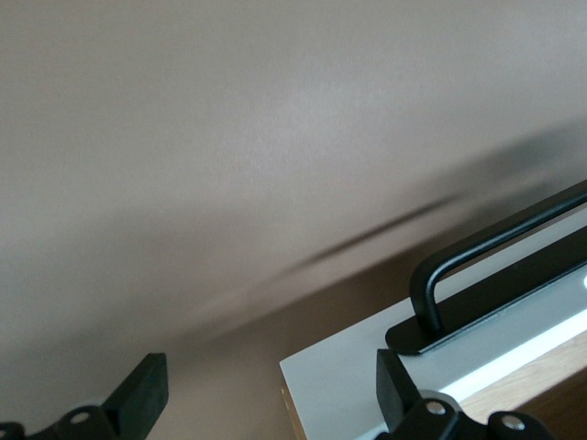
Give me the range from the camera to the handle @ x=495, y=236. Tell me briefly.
In camera coordinates, the handle @ x=495, y=236 has a depth of 18.8 cm.
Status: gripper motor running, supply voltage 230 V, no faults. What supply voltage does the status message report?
230 V
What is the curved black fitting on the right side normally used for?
Gripping to pull or lift
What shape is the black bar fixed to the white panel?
It is a long, straight bar that curves down at the end to meet a flat base.
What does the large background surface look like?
It is a plain, smooth greyish-beige surface with soft shadows across it.
